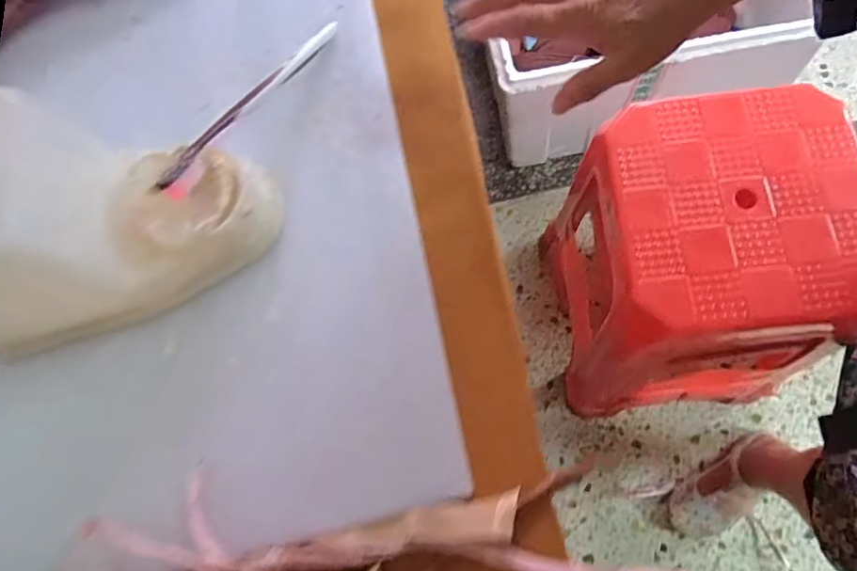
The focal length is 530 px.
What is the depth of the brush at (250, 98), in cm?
36.2
